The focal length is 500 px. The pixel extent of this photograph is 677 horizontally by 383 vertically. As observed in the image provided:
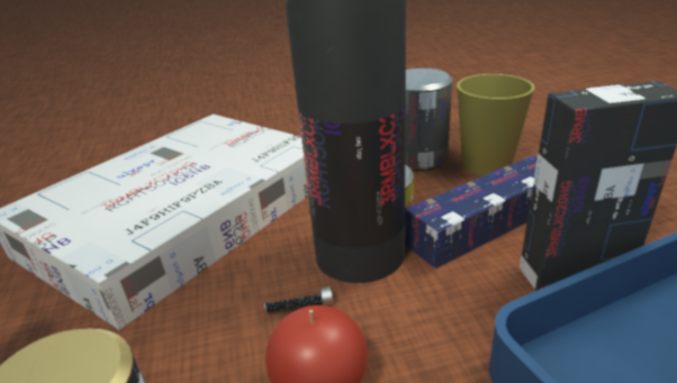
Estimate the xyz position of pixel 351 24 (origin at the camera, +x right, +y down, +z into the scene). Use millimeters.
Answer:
(9, -111, 335)

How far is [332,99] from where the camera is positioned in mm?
363

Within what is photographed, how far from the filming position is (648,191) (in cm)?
37.9

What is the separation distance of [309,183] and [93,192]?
9.67 inches

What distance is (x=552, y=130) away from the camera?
0.365 m

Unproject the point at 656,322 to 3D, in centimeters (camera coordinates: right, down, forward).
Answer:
(25.0, 10.3, 37.6)

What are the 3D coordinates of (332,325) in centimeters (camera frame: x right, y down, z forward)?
(-0.4, 8.7, 32.0)

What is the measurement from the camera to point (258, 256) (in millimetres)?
494

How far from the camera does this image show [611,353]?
35.5 centimetres

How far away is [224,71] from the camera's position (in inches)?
41.41

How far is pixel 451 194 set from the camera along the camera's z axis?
0.486m

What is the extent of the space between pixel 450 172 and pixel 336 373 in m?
0.367

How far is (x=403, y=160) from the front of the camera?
41.5cm

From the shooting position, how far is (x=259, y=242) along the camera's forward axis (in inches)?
20.29
